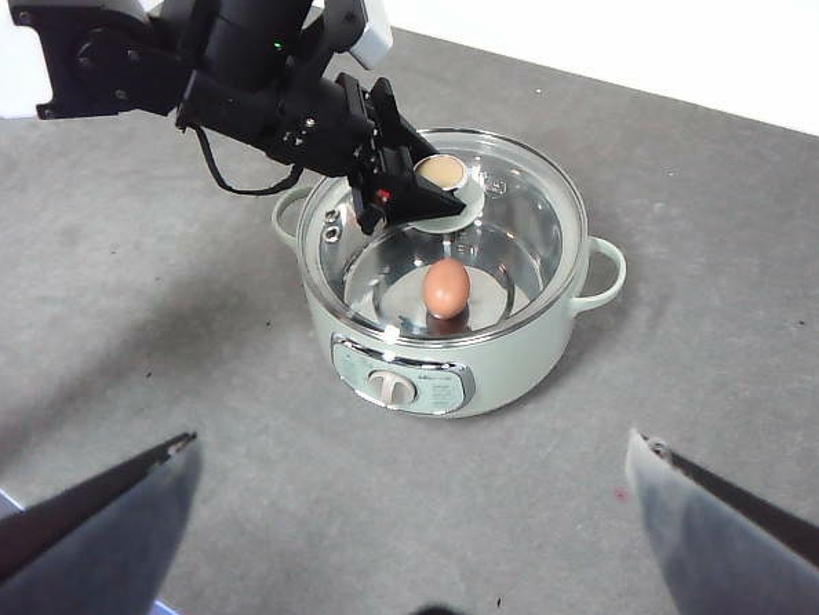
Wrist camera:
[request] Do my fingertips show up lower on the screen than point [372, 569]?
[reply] No.
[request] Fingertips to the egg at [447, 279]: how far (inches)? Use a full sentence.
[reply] The distance from the fingertips to the egg at [447, 279] is 16.4 in.
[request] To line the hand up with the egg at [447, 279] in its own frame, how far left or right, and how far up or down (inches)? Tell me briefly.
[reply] The gripper should go 0.7 in right and 3.3 in down.
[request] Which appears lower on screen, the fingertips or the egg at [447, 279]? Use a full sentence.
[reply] The fingertips are lower in the shot.
